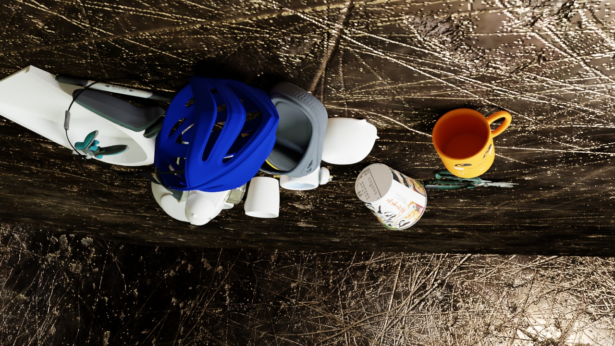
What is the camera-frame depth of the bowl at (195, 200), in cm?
101.8
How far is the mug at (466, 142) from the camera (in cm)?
64.7
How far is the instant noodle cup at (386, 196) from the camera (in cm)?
92.9
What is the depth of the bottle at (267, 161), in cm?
80.3
